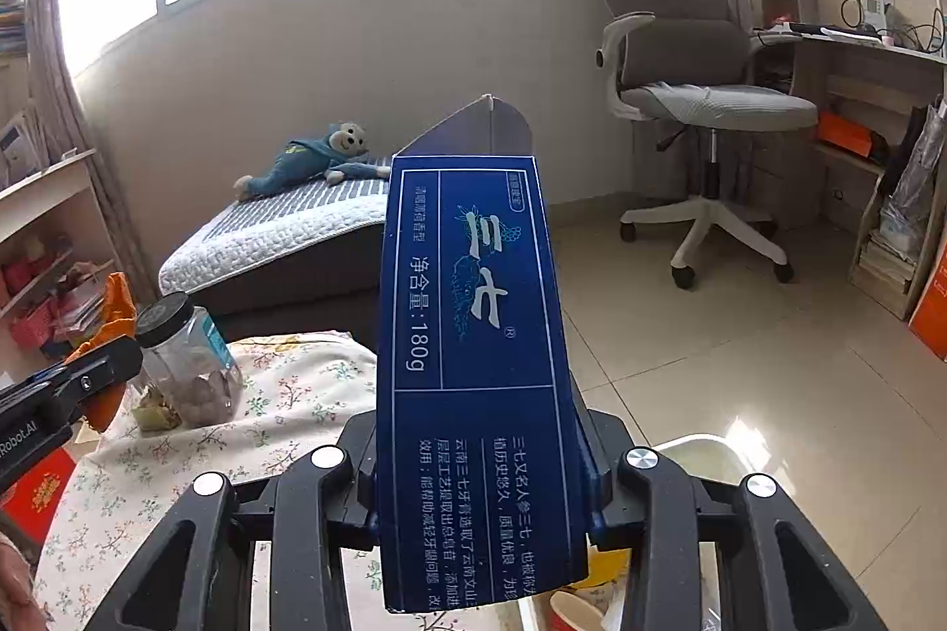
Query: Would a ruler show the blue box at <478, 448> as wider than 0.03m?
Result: yes
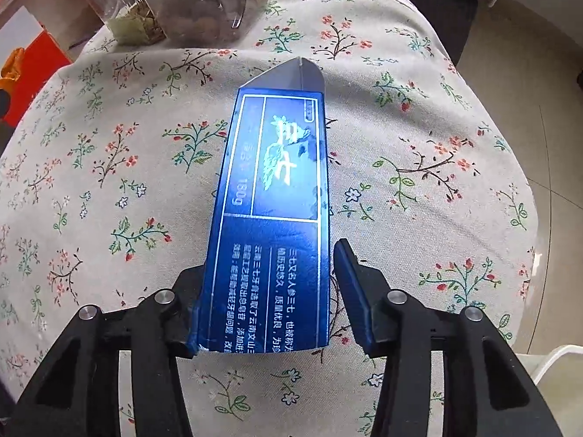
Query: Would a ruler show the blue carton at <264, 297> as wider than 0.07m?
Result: no
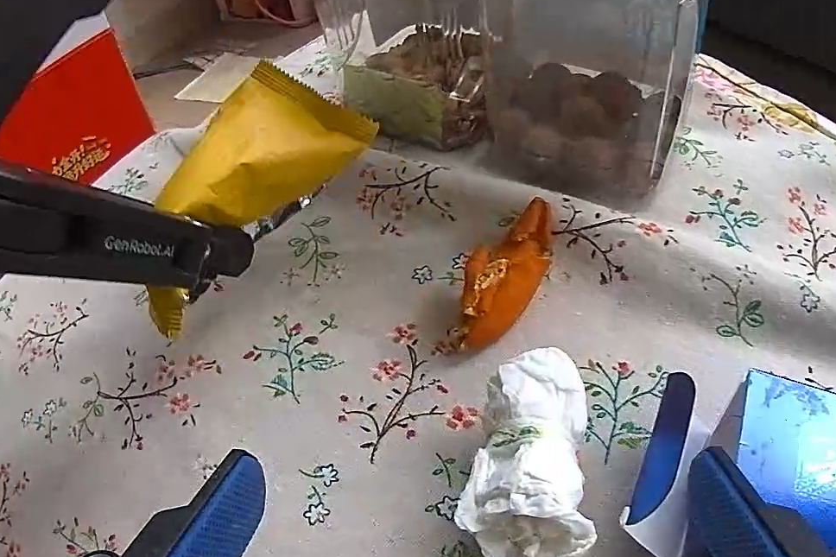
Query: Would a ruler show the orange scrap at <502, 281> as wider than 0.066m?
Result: no
